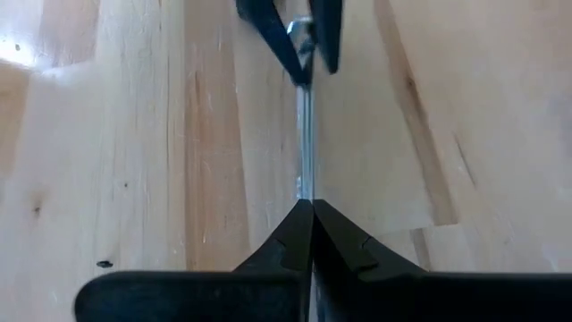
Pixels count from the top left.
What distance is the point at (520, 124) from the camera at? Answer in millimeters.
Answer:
115
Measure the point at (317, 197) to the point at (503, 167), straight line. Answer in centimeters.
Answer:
7.3
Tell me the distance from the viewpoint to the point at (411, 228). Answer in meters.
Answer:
0.111
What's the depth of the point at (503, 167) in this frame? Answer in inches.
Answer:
4.4
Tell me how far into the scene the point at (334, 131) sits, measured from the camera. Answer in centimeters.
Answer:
12.2
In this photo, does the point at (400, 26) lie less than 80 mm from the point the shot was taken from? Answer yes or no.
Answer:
no
